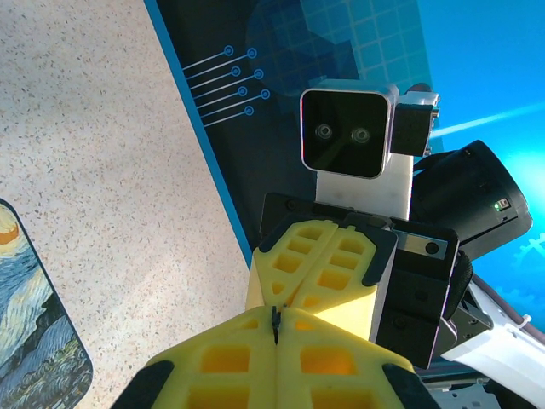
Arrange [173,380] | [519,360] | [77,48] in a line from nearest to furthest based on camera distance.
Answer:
[173,380] → [519,360] → [77,48]

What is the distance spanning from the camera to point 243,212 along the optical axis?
70.2 cm

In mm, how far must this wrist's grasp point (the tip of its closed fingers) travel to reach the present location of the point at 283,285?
24

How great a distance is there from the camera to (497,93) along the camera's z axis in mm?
537

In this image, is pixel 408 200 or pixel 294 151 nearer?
pixel 408 200

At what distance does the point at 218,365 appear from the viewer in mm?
72

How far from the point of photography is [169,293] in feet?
1.35

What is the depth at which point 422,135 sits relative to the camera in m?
0.15

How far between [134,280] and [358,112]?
311 mm

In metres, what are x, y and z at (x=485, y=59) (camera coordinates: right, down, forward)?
(0.341, -0.231, 0.524)

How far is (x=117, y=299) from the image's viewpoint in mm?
333

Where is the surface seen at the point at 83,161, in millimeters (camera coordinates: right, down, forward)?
(-192, -43, 335)

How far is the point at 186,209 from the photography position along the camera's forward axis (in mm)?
503

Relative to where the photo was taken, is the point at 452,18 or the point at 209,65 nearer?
the point at 452,18

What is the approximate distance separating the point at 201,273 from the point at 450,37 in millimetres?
539

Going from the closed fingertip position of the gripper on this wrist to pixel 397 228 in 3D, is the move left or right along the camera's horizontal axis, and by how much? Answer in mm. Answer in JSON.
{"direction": "right", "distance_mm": 60}

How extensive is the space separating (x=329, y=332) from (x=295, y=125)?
1.886ft

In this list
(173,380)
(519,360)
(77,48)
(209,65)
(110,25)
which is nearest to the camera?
(173,380)

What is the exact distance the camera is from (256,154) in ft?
2.15

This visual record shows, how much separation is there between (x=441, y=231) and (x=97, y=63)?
41.2 centimetres

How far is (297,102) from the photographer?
605mm

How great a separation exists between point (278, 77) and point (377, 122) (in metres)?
0.49

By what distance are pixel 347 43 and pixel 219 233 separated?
15.45 inches

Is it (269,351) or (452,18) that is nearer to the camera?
(269,351)

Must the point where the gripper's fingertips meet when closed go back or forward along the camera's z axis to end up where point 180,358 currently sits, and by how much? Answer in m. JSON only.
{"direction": "back", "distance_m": 0.029}

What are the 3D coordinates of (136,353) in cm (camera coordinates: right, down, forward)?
(-14.0, 15.4, 33.9)

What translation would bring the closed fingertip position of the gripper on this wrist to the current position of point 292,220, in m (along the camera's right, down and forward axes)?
(0.008, -0.027, 0.063)
